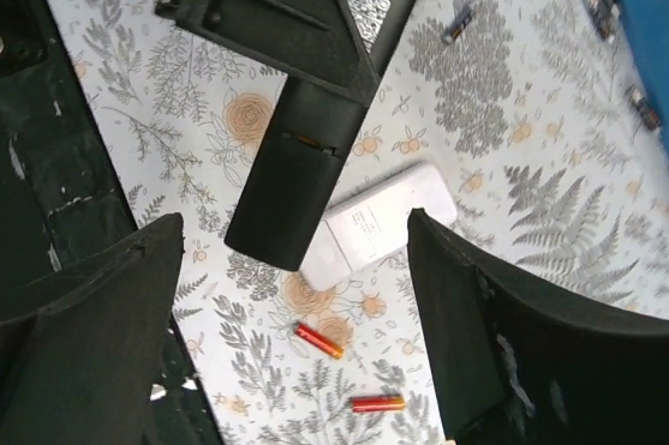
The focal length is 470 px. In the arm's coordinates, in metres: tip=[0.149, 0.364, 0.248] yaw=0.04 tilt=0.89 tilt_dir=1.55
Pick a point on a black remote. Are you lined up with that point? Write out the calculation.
Black remote: at (311, 146)
Going straight down, the gripper lands at: (286, 205)
Error right in the picture ≈ 0.011 m
Error up in the picture ≈ 0.027 m
Picture right, in the arm's axes = (cos(yaw), sin(yaw)) = (cos(0.04), sin(0.04)) = (0.999, 0.040)
Picture up, in the arm's axes = (-sin(yaw), cos(yaw)) = (-0.040, 0.999)
Move = error right × picture right + error up × picture up = 0.011 × (0.999, 0.040) + 0.027 × (-0.040, 0.999) = (0.010, 0.027) m
New position = tip + move = (0.149, 0.364) + (0.010, 0.027) = (0.159, 0.391) m
Distance to move = √(0.010² + 0.027²) = 0.029 m
Lined up (within 0.02 m)? 0.029 ≥ 0.02, so no
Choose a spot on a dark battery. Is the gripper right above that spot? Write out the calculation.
Dark battery: at (457, 19)
Going straight down, the gripper lands at: (286, 205)
Error right in the picture ≈ 0.145 m
Error up in the picture ≈ 0.138 m
Picture right, in the arm's axes = (cos(yaw), sin(yaw)) = (cos(0.04), sin(0.04)) = (0.999, 0.040)
Picture up, in the arm's axes = (-sin(yaw), cos(yaw)) = (-0.040, 0.999)
Move = error right × picture right + error up × picture up = 0.145 × (0.999, 0.040) + 0.138 × (-0.040, 0.999) = (0.139, 0.144) m
New position = tip + move = (0.149, 0.364) + (0.139, 0.144) = (0.288, 0.508) m
Distance to move = √(0.139² + 0.144²) = 0.200 m
Lined up (within 0.02 m)? 0.200 ≥ 0.02, so no
